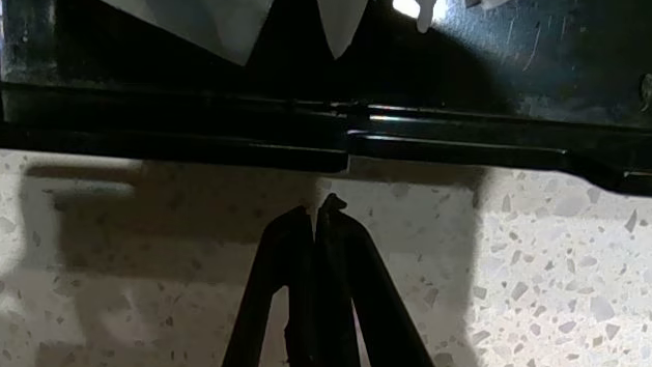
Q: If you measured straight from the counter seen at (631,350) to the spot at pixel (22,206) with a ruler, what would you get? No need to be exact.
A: 170 millimeters
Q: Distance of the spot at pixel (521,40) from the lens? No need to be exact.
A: 160 millimeters
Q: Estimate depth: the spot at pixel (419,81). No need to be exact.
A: 159 millimeters
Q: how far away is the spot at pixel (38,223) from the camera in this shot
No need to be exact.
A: 172 millimeters
